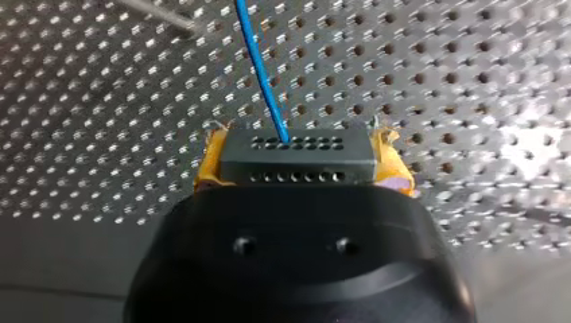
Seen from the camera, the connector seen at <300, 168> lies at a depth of 11.6 cm.
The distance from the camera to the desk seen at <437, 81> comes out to 26.7 cm.
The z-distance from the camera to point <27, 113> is 33.3 cm.
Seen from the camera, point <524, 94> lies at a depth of 25.8 cm.
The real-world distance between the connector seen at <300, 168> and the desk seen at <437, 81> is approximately 18.8 cm.
